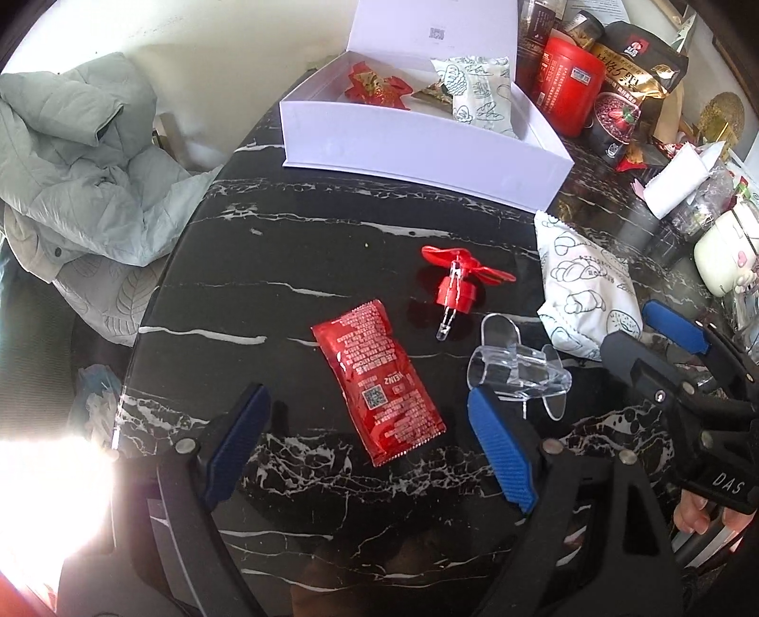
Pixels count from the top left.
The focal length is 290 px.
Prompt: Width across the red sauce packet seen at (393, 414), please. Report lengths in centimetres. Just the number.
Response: 3.6

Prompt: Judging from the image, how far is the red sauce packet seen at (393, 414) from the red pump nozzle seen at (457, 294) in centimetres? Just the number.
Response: 6.5

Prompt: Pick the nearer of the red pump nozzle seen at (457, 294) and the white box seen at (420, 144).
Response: red pump nozzle

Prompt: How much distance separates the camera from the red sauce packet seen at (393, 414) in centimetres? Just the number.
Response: 12.5

